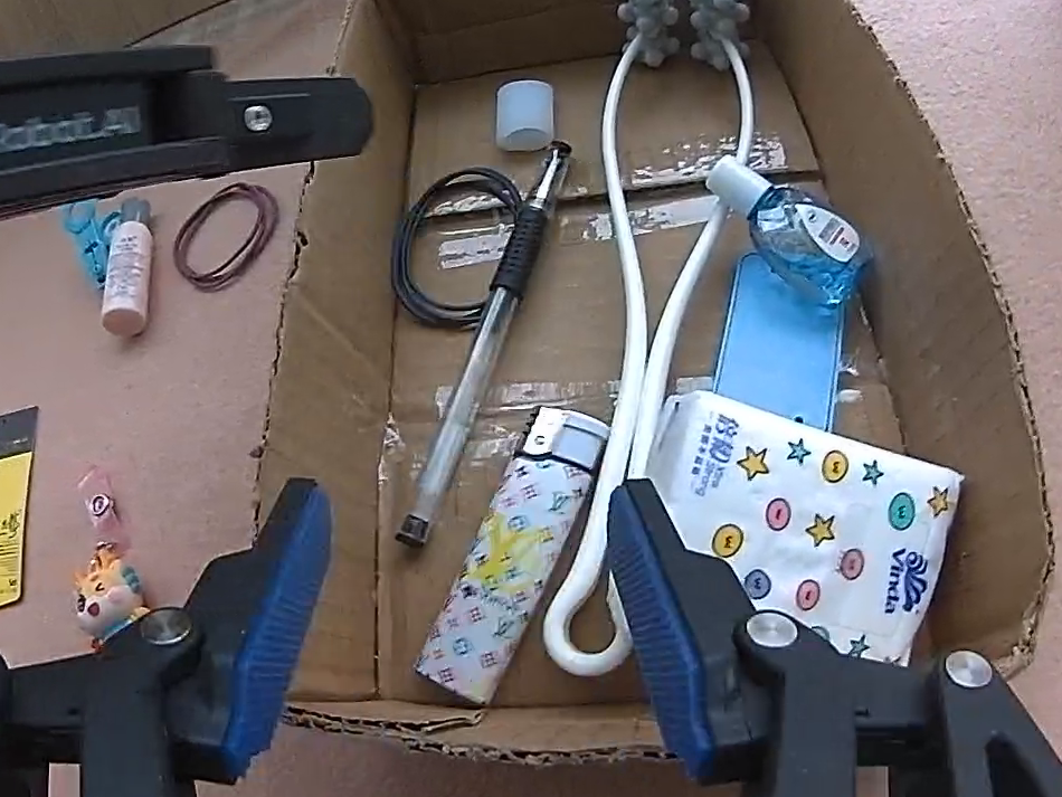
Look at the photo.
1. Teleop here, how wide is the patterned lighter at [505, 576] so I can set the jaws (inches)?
From the image, the width of the patterned lighter at [505, 576] is estimated at 0.9 in.
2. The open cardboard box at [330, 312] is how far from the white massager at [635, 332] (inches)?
The actual distance between the white massager at [635, 332] and the open cardboard box at [330, 312] is close to 3.4 in.
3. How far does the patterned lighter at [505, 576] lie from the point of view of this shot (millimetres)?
The patterned lighter at [505, 576] sits 167 mm from the camera.
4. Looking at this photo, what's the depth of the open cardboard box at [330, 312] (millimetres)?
From the viewpoint of this photo, the open cardboard box at [330, 312] is 192 mm away.
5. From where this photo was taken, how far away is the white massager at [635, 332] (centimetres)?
The camera is separated from the white massager at [635, 332] by 19.1 cm.
